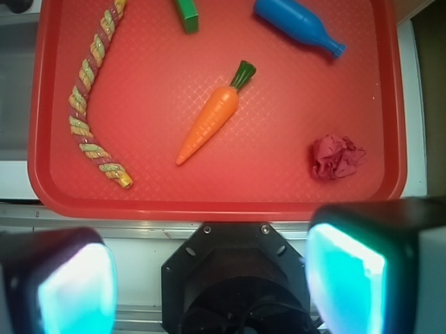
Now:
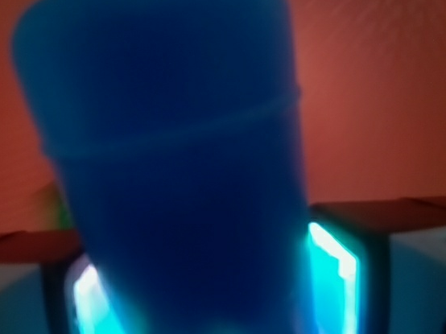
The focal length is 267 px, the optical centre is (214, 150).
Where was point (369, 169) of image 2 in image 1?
[298, 65]
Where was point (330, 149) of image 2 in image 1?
[279, 61]
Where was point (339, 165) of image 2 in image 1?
[285, 66]
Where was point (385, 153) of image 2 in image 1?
[302, 58]
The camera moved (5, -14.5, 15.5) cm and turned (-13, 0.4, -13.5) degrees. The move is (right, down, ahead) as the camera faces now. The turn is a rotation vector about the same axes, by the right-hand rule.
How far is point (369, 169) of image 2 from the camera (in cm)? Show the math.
Match in image 1: (298, 65)
Lens distortion: too large to triangulate
Depth by eye ≈ 12.0 cm
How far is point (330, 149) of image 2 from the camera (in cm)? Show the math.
Match in image 1: (279, 61)
Lens distortion: small
Corrected for the turn = (279, 61) rotated by (13, -0.4, 13.5) degrees = (312, 8)
Disparity in y = 8 − 149 = -141 px
Pixels from centre = 8 − 150 = -142 px
Depth = (focal length × move down − pixels from centre × move ahead) ÷ disparity = (267 × (-14.5) − (-142) × 15.5) ÷ (-141) = (-3871.5 − (-2201)) ÷ (-141) = -1670.5 ÷ (-141) = 11.8 cm
